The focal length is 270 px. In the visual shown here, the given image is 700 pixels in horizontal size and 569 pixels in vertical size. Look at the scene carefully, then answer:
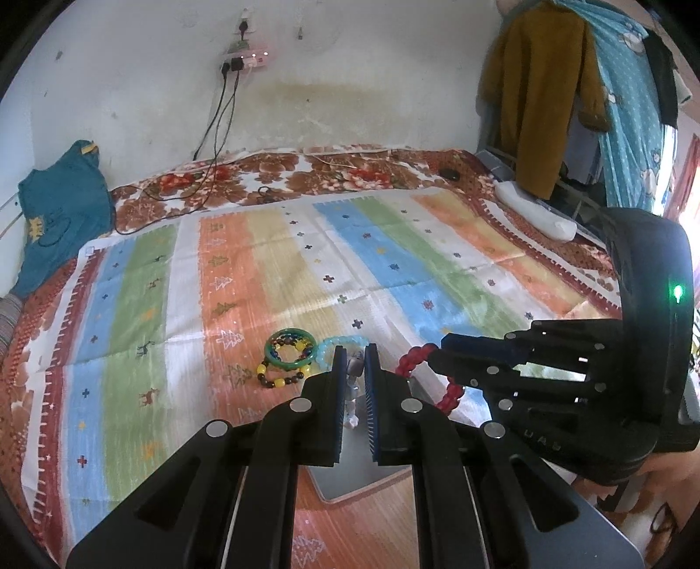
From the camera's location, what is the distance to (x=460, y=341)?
16.4 cm

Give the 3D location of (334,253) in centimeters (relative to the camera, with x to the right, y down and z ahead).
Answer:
(-4.3, -7.3, 55.0)

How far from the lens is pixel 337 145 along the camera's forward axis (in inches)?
38.76

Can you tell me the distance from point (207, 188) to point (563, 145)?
130.7 cm

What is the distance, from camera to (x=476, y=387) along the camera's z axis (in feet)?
0.431

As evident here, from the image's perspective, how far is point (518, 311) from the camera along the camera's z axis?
475 mm

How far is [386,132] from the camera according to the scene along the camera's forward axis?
1.019 metres

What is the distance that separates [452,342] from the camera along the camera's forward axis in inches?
6.58

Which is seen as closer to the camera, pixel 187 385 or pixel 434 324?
pixel 187 385

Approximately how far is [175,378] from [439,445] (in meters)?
0.363

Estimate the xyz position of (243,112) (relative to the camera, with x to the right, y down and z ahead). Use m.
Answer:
(-0.396, -0.630, 0.750)

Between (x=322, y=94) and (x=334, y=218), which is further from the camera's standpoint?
(x=322, y=94)

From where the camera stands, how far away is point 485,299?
0.495m

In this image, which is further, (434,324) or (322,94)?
(322,94)

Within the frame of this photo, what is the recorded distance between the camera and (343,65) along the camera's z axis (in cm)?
75.5

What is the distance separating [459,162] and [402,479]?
1.193 meters

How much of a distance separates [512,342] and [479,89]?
4.651ft
